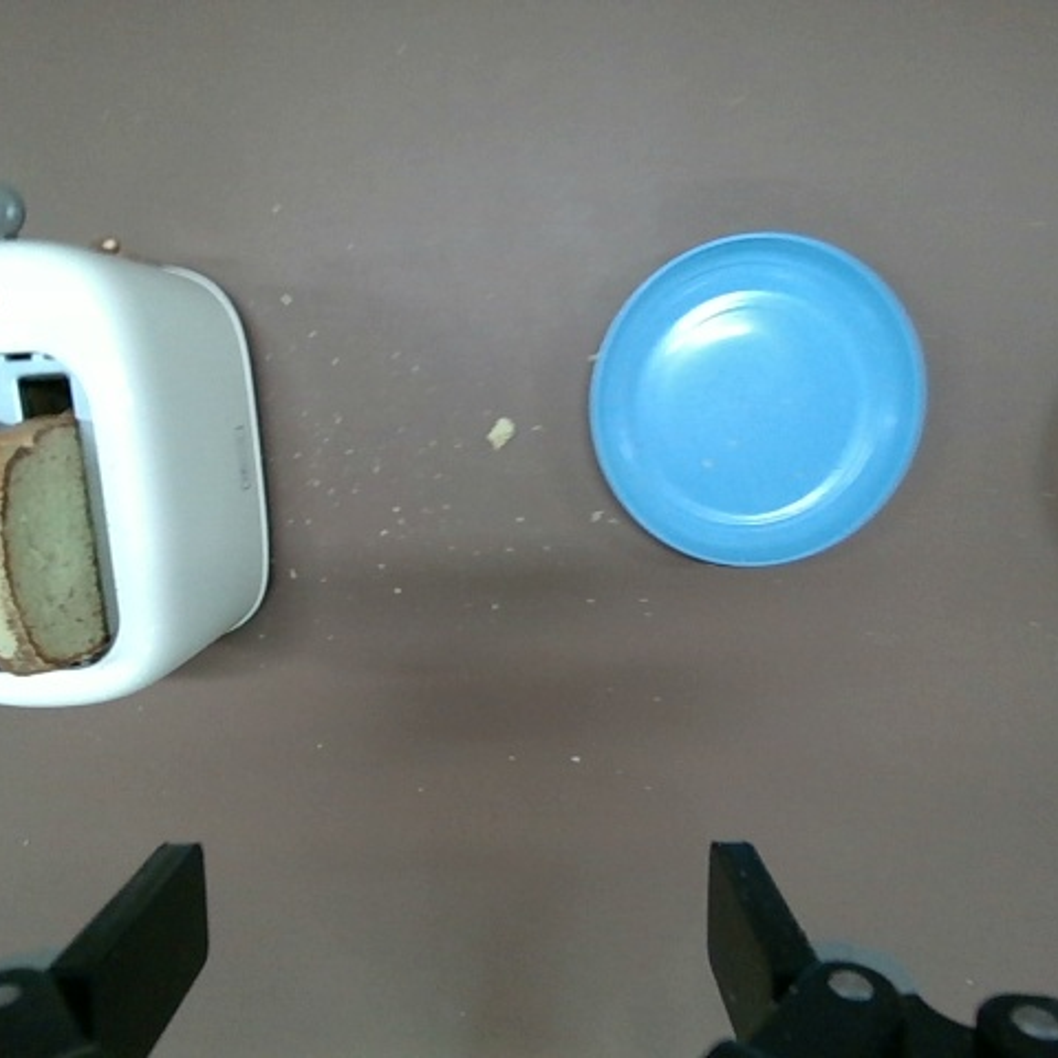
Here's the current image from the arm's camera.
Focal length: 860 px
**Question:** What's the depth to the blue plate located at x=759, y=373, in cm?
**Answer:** 52.6

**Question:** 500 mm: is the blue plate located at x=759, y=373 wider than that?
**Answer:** No.

